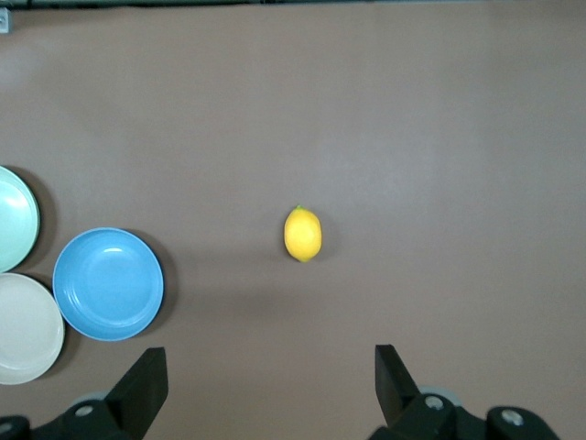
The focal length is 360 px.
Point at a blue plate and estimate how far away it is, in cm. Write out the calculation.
Location: (108, 274)
Endpoints: (108, 228), (108, 340)
Span in the image = 340 - 228 = 112 px
True span ~ 19.6 cm
Depth = focal length * true span / span in the image = 360 * 19.6 / 112 = 63.0 cm
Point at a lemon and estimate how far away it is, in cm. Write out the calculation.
Location: (302, 224)
Endpoints: (302, 207), (302, 261)
Span in the image = 261 - 207 = 54 px
True span ~ 8.7 cm
Depth = focal length * true span / span in the image = 360 * 8.7 / 54 = 58.0 cm
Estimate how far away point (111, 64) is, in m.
0.62
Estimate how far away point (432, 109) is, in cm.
59.4
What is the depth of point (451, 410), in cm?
10.1
